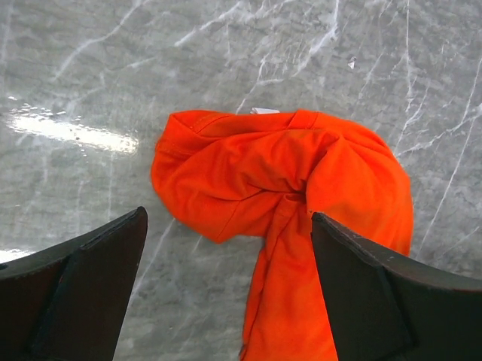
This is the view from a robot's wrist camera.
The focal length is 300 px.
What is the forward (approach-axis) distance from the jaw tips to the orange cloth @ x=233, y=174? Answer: about 0.082 metres
